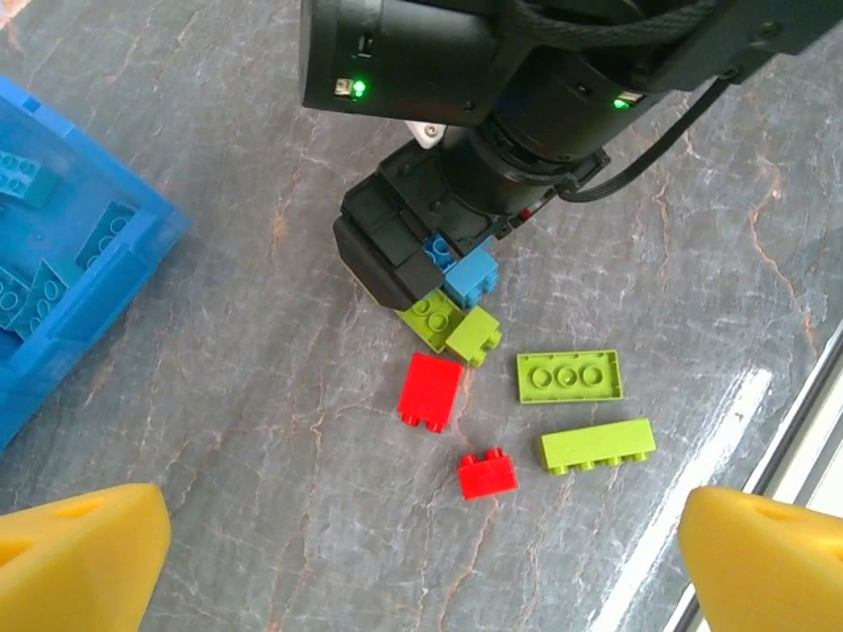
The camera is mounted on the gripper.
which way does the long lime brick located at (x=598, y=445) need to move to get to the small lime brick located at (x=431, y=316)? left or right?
left

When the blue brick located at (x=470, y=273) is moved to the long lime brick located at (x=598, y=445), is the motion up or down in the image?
down

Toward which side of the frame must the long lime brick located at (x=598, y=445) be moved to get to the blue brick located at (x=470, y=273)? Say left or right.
left

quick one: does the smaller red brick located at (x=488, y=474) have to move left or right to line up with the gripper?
left

